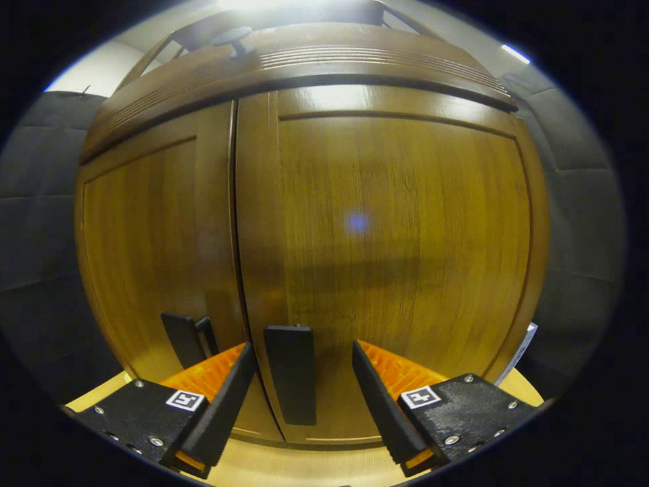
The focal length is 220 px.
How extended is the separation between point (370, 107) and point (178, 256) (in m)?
0.191

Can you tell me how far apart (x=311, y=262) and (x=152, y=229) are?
0.452ft

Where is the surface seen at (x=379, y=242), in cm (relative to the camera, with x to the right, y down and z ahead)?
(3.6, -0.1, 13.8)

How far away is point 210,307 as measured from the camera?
0.143 m

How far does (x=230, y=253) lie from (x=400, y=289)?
0.122m

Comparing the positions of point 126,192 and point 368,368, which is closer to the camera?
point 368,368

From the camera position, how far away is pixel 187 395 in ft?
0.174

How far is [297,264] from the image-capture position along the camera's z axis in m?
0.138

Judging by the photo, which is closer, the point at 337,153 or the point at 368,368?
the point at 368,368

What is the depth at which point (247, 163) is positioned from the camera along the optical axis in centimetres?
13.2

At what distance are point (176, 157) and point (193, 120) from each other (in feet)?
0.133

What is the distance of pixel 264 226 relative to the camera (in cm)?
13.6

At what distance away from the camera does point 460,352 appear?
15.1 cm

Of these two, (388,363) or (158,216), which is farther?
(158,216)

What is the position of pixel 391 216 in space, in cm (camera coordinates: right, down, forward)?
(4.4, -2.0, 13.5)

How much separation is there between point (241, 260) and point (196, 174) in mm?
82

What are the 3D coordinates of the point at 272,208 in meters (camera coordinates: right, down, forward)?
(-0.033, -0.026, 0.135)

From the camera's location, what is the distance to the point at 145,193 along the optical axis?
0.135m

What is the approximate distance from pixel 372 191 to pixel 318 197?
0.035 metres

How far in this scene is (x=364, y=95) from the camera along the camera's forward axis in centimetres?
12.2

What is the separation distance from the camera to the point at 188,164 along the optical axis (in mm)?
132
